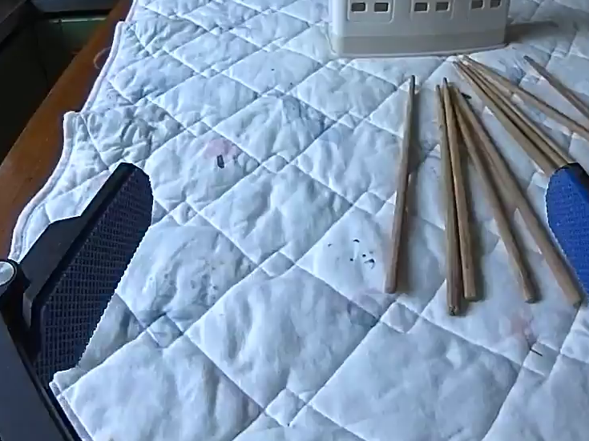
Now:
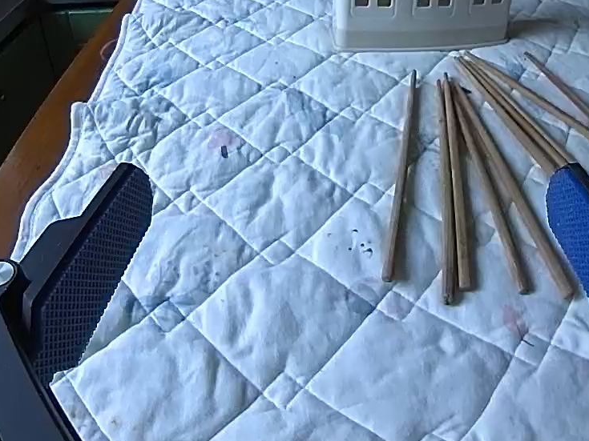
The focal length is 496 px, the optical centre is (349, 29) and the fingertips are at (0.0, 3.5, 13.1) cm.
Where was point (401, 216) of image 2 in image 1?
[404, 226]
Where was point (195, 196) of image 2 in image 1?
[191, 207]
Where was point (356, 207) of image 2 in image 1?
[356, 217]
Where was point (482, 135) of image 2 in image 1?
[484, 141]
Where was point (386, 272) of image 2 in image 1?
[389, 283]
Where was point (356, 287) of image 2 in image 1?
[358, 299]
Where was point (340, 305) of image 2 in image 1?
[343, 318]
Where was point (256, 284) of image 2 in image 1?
[256, 297]
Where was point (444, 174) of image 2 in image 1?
[446, 182]
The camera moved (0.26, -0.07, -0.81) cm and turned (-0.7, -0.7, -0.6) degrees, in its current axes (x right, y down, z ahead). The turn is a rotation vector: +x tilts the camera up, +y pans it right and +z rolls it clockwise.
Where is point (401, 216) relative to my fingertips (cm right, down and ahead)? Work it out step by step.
Match in image 1: (404, 226)
Lens distortion: too large to triangulate
Depth by eye ≈ 29.7 cm
Right of the camera ≈ 3.3 cm
Down from the camera ≈ 11.9 cm
Offset = (right, down, depth) - fingertips = (3.3, 11.9, 29.7) - (0.0, 3.5, 13.1) = (3.3, 8.4, 16.6) cm
Would closing now pinch that exact spot? no
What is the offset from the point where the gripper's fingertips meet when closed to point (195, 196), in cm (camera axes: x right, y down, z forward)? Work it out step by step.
Match in image 1: (191, 207)
Lens distortion: too large to triangulate
Depth by eye ≈ 31.1 cm
Right of the camera ≈ -10.5 cm
Down from the camera ≈ 11.3 cm
Offset = (right, down, depth) - fingertips = (-10.5, 11.3, 31.1) - (0.0, 3.5, 13.1) = (-10.5, 7.8, 18.0) cm
Would closing now pinch that exact spot? no
